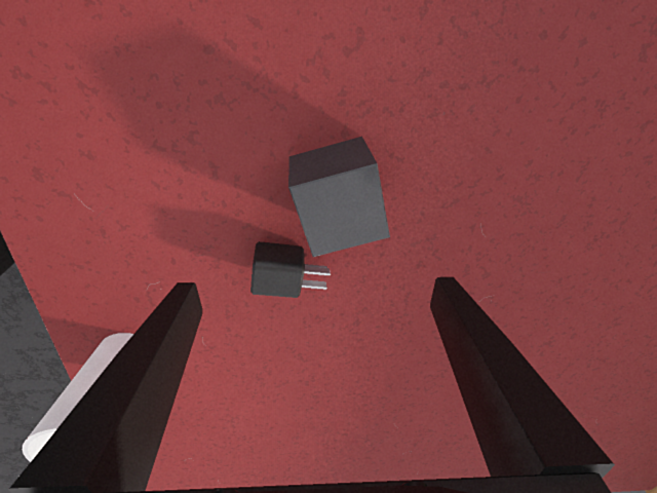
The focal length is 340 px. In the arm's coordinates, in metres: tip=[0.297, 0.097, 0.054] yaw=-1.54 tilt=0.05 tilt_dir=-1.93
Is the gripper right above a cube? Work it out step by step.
Cube: pixel (338, 196)
Spot straight below the gripper: (310, 218)
Offset right in the image ≈ 0.015 m
Offset up in the image ≈ 0.013 m
Image right, in the arm's axes = (cos(yaw), sin(yaw)) = (cos(-1.54), sin(-1.54)) = (0.031, -1.000)
Image up, in the arm's axes = (-sin(yaw), cos(yaw)) = (1.000, 0.031)
Move = offset right × image right + offset up × image up = 0.015 × (0.031, -1.000) + 0.013 × (1.000, 0.031) = (0.013, -0.015) m
Target = tip + move = (0.297, 0.097) + (0.013, -0.015) = (0.310, 0.082) m
Distance to move = √(0.013² + (-0.015)²) = 0.01985 m
Lined up (within 0.02 m)? 0.01985 < 0.02, so yes
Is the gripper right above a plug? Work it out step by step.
Plug: pixel (282, 270)
Spot straight below the gripper: (310, 218)
Offset right in the image ≈ -0.019 m
Offset up in the image ≈ -0.048 m
Image right, in the arm's axes = (cos(yaw), sin(yaw)) = (cos(-1.54), sin(-1.54)) = (0.031, -1.000)
Image up, in the arm's axes = (-sin(yaw), cos(yaw)) = (1.000, 0.031)
Move = offset right × image right + offset up × image up = -0.019 × (0.031, -1.000) + (-0.048) × (1.000, 0.031) = (-0.049, 0.018) m
Target = tip + move = (0.297, 0.097) + (-0.049, 0.018) = (0.248, 0.115) m
Distance to move = √((-0.049)² + 0.018²) = 0.052 m
Lined up (within 0.02 m)? 0.052 ≥ 0.02, so no
